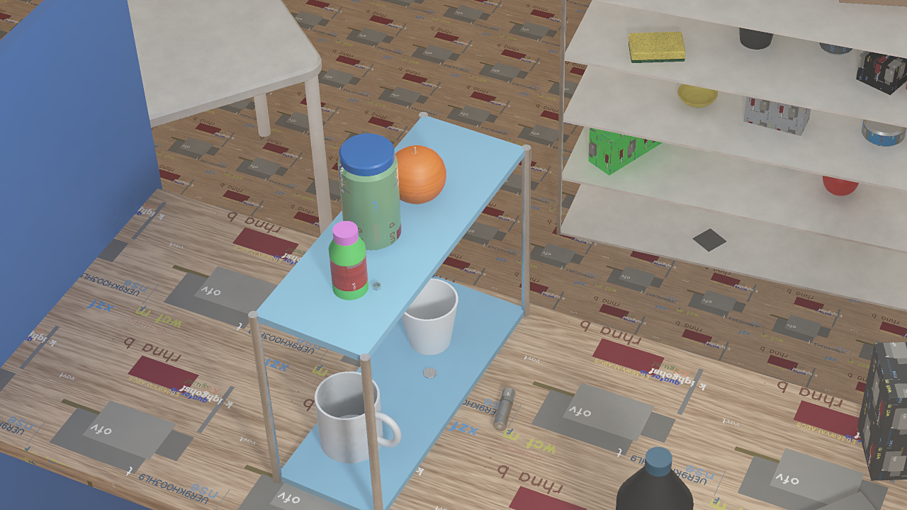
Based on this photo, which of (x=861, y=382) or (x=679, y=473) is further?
(x=861, y=382)

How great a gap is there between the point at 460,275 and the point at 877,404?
1.513 metres

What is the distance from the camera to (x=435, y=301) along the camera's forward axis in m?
2.494

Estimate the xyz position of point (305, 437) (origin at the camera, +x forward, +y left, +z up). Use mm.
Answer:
(2376, 201, -248)

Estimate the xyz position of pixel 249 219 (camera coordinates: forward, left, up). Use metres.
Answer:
(2.714, 0.316, 0.054)

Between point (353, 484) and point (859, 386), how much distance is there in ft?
4.719

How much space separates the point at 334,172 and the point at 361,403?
5.224ft

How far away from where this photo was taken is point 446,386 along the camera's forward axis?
95.95 inches

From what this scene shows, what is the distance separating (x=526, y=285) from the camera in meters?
2.503

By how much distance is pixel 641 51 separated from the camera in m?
3.396

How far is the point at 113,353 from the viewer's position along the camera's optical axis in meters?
2.515

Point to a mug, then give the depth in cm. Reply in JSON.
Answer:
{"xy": [348, 418], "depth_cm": 228.2}

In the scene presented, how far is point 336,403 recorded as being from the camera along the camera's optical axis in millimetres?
2374

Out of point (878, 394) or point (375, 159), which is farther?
point (878, 394)

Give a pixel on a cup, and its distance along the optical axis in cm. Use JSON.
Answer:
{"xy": [431, 317], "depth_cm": 251.2}

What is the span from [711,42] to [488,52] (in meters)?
0.885

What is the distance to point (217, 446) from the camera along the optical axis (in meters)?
2.383

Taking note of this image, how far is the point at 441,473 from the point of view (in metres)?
2.339

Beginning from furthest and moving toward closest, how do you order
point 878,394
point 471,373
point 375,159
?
point 471,373 > point 878,394 > point 375,159
